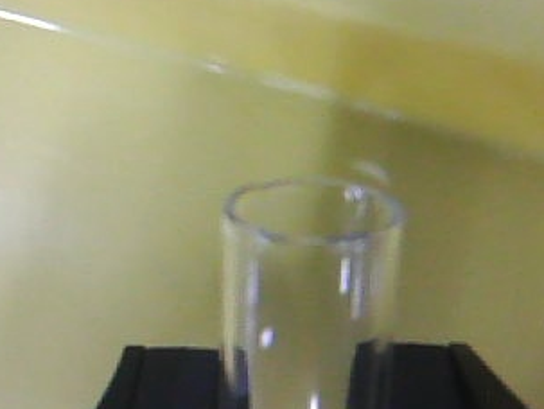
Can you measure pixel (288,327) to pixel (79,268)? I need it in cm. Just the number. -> 9.8
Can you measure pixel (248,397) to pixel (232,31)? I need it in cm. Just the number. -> 9.1
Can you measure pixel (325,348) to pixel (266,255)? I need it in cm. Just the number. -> 1.4
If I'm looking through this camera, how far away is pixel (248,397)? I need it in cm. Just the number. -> 10.6
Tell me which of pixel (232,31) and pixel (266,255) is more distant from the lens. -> pixel (232,31)
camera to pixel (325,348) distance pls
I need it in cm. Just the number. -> 10.8
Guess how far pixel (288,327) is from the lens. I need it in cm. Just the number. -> 10.9
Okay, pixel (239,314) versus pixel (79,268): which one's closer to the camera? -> pixel (239,314)
